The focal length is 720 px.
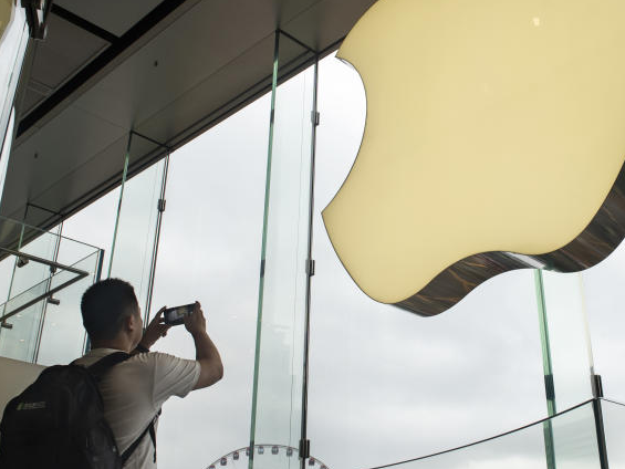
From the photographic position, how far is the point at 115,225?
247 inches

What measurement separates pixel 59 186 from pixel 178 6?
3140mm

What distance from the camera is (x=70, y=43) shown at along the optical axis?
493cm

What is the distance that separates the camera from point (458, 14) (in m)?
2.02

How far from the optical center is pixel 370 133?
86.4 inches

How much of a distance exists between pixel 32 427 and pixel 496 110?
136cm

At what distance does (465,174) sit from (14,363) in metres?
3.67

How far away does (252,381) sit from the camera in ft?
14.2

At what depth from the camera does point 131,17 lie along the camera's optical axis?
15.3ft

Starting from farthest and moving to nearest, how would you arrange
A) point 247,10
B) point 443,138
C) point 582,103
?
point 247,10
point 443,138
point 582,103

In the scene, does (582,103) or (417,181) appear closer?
(582,103)

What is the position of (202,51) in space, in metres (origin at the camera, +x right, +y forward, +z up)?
(-0.72, 4.87, 1.22)

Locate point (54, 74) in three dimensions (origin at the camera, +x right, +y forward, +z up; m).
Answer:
(-1.80, 5.29, 1.13)

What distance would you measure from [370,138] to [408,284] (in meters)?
0.51

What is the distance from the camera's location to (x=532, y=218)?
162 centimetres

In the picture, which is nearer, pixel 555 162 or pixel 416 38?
pixel 555 162

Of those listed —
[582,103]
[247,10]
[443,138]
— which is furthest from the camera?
[247,10]

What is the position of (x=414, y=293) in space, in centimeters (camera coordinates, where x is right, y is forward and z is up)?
(27, 191, -16)

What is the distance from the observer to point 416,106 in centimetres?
206

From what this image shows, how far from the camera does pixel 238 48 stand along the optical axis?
15.8 feet

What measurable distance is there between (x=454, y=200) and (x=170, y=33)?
3328 millimetres

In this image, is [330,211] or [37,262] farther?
[37,262]

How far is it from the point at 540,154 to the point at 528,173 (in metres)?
0.05
